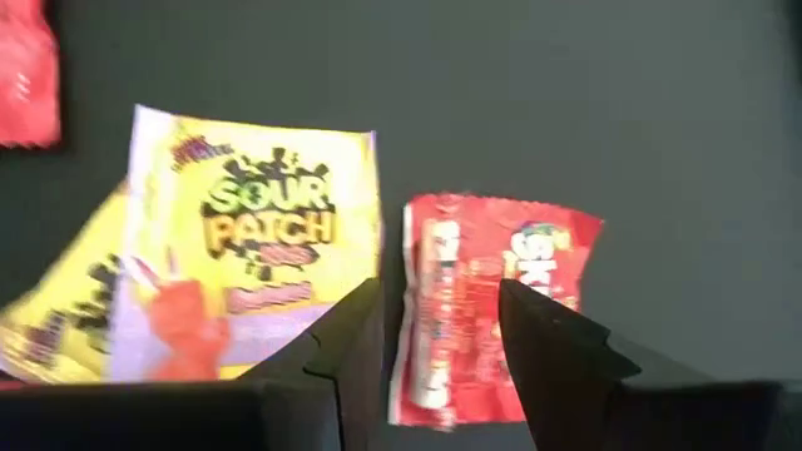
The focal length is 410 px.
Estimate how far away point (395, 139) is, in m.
0.148
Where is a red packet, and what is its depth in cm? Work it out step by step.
Location: (480, 239)
Edges: (486, 421), (504, 199)
Size in pixels = √((504 - 486)² + (421 - 199)²) = 223 px
Real size ≈ 7.8 cm
Depth = focal length × real size / size in pixels = 410 × 7.8 / 223 = 14.3 cm
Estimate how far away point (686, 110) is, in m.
0.184
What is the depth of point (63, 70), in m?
0.122
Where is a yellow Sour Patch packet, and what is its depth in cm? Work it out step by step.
Location: (252, 246)
Edges: (125, 243), (376, 269)
Size in pixels = √((376 - 125)² + (269 - 243)²) = 252 px
Real size ≈ 7.5 cm
Depth = focal length × real size / size in pixels = 410 × 7.5 / 252 = 12.2 cm
